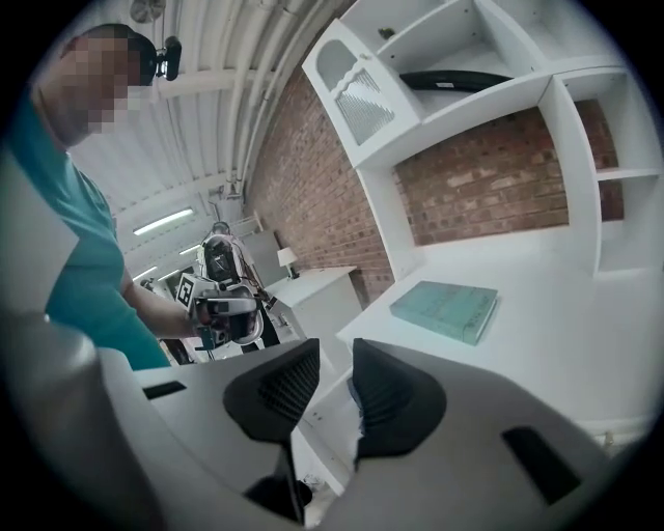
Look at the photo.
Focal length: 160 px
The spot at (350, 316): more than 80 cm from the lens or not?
yes

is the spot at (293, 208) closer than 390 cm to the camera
yes

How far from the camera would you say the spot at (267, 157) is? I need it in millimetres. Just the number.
1640

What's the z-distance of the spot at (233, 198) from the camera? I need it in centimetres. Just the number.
268.6

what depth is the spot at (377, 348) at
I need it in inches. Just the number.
3.4

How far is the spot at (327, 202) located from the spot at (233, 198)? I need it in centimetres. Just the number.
256.8

